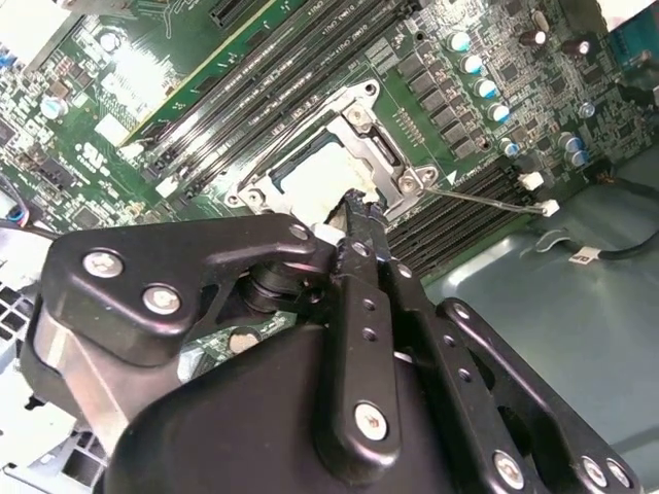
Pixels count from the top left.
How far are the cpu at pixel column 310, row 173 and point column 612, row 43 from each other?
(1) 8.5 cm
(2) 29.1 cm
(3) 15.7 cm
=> 3
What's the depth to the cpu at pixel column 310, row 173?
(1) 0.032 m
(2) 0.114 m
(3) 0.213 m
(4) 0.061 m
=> 3
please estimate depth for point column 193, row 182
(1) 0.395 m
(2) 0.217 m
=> 2
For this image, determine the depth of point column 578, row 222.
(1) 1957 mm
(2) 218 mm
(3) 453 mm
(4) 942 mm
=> 2
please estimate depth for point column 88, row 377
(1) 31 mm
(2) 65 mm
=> 2
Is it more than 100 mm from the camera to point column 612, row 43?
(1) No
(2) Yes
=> 2
